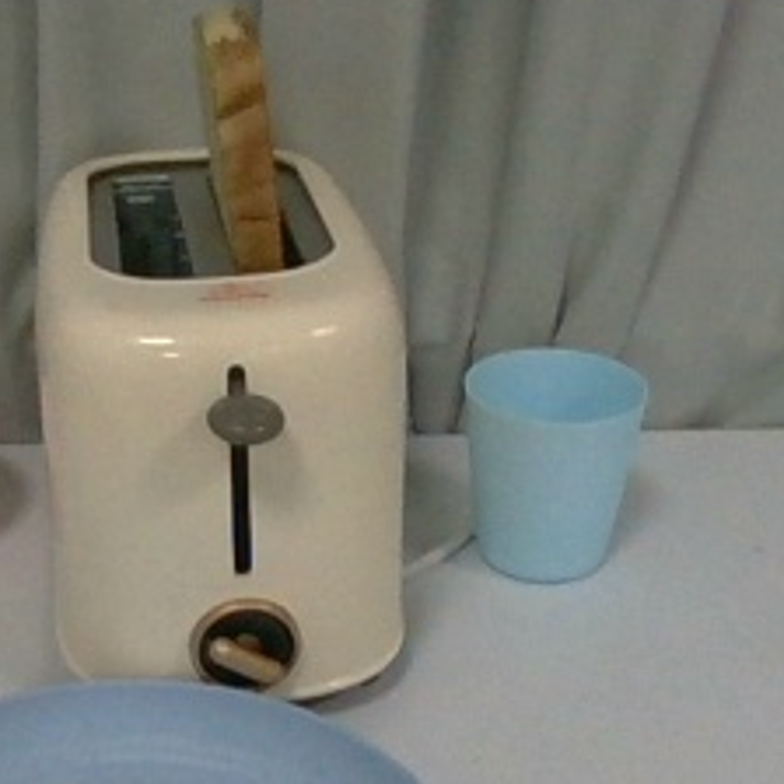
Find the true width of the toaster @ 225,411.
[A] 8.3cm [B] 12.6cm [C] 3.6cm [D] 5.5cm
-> B
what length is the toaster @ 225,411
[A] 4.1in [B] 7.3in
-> B
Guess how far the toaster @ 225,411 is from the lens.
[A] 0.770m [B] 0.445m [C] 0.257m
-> B
